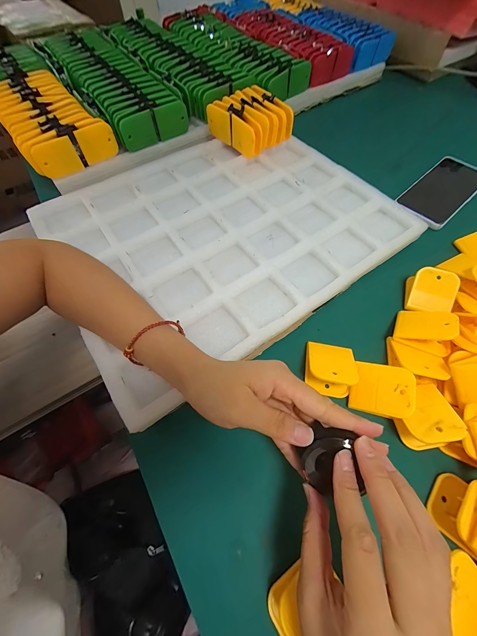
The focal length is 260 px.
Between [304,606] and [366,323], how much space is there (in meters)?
0.25

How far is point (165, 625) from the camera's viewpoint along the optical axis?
0.29 metres

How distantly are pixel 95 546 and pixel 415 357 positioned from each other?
0.41 meters

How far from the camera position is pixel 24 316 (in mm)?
235

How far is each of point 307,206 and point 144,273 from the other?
0.822ft

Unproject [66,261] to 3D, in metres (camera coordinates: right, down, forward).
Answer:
(-0.163, -0.054, 0.243)

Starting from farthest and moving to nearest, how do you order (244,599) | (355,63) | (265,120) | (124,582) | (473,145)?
(355,63) → (473,145) → (265,120) → (124,582) → (244,599)

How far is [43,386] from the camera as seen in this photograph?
37.7 cm

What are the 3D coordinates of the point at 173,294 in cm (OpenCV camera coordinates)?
(-7.6, -2.8, 30.1)

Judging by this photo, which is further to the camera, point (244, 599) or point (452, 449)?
point (452, 449)

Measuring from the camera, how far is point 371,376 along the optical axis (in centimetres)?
25.8

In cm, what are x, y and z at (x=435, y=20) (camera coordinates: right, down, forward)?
(45.5, -68.6, 58.3)

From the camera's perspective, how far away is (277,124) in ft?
1.30

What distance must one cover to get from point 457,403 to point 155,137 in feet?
1.81

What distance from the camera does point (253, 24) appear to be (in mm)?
566

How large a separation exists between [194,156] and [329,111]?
33.9cm

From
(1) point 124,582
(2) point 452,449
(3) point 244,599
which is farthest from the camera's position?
(1) point 124,582

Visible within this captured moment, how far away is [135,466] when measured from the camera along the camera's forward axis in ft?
1.39

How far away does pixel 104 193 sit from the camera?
38.4cm

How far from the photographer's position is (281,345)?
11.53 inches

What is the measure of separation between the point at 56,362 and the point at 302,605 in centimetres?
41.1

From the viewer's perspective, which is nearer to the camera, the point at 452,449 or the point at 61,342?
the point at 452,449

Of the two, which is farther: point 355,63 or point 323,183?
point 355,63
